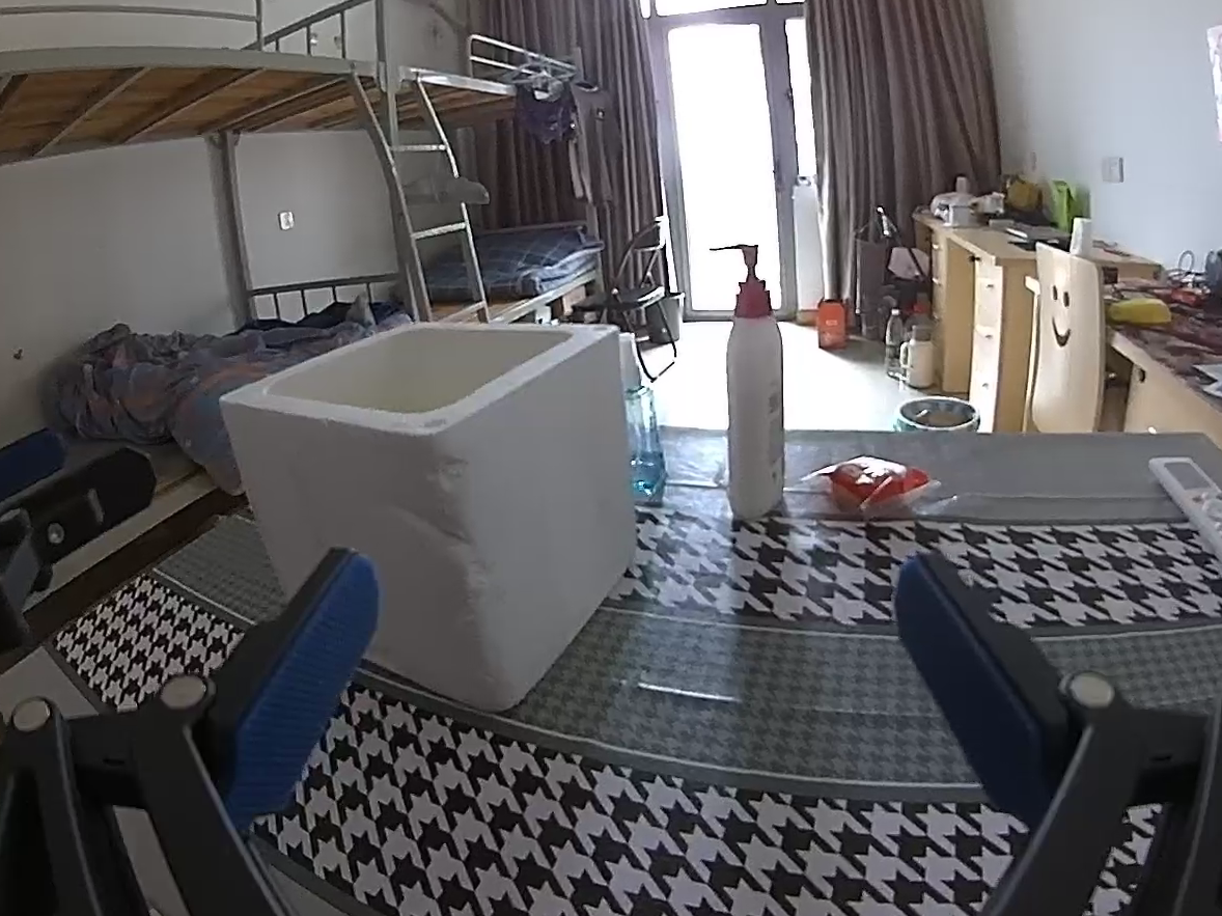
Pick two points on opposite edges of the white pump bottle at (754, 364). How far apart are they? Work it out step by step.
Actual span ≈ 19.7 cm
Edge pixels: (753, 247), (756, 519)
Span in pixels = √((756 - 753)² + (519 - 247)²) = 272 px
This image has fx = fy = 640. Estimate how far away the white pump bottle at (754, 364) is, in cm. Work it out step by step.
Distance from the camera = focal length · actual span / span in pixels = 640 · 19.7 / 272 = 46.4 cm
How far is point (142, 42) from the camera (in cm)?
175.7
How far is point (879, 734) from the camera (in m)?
0.25
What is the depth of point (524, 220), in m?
4.19
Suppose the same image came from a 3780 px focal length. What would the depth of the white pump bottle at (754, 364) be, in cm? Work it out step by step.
Distance from the camera = focal length · actual span / span in pixels = 3780 · 19.7 / 272 = 273.8 cm
